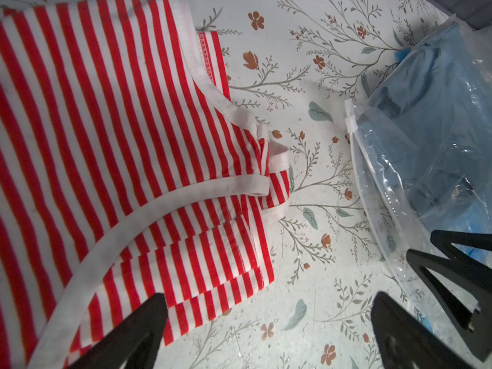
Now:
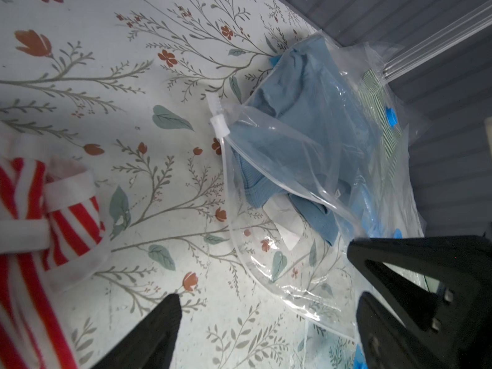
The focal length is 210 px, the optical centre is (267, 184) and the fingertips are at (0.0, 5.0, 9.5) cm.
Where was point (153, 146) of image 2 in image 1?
[308, 134]
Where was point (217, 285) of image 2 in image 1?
[343, 249]
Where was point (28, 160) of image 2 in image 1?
[266, 140]
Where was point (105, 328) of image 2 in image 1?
[280, 256]
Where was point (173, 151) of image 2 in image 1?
[319, 138]
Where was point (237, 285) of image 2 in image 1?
[356, 254]
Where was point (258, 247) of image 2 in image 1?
[375, 226]
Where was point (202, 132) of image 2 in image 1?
[339, 124]
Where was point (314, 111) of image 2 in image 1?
[439, 107]
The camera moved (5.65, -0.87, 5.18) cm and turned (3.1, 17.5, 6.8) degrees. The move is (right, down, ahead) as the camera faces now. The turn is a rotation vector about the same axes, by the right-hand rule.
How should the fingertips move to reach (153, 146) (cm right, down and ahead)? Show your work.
Same point in image 1: (308, 134)
Lens distortion: small
With the camera's turn undone = (308, 134) rotated by (-3.1, -17.5, -6.8) degrees = (238, 146)
Parallax in x = 238 - 153 = 85 px
Pixels from centre = 238 - 267 = -29 px
Depth = (focal length · move right - pixels from centre · move ahead) / parallax = (210 · 5.65 - (-29) · 5.18) / 85 = (1186.5 - (-150.22)) / 85 = 1336.72 / 85 = 15.7 cm
Right of the camera ≈ -8.5 cm
Down from the camera ≈ -2.7 cm
Offset = (right, down, depth) - fingertips = (-8.5, -2.7, 15.7) - (0.0, 5.0, 9.5) = (-8.5, -7.7, 6.2) cm
Between the fingers? no
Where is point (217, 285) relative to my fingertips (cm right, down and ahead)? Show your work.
Same point in image 1: (343, 249)
Lens distortion: small
With the camera's turn undone = (343, 249) rotated by (-3.1, -17.5, -6.8) degrees = (284, 252)
Parallax in x = 284 - 217 = 67 px
Pixels from centre = 284 - 267 = 17 px
Depth = (focal length · move right - pixels from centre · move ahead) / parallax = (210 · 5.65 - 17 · 5.18) / 67 = (1186.5 - 88.06) / 67 = 1098.44 / 67 = 16.4 cm
Right of the camera ≈ -3.9 cm
Down from the camera ≈ 7.4 cm
Offset = (right, down, depth) - fingertips = (-3.9, 7.4, 16.4) - (0.0, 5.0, 9.5) = (-3.9, 2.4, 6.9) cm
Between the fingers? no
